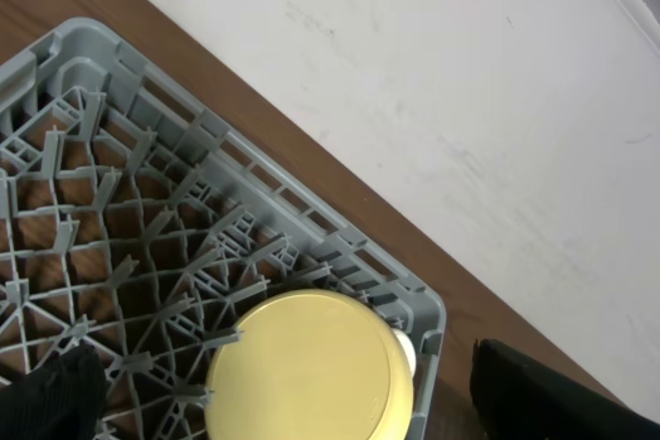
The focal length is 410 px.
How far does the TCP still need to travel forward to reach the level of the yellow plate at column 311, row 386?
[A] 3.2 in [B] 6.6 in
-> B
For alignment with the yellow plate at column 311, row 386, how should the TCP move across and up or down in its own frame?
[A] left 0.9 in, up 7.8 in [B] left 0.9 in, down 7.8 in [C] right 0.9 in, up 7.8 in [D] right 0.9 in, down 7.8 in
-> D
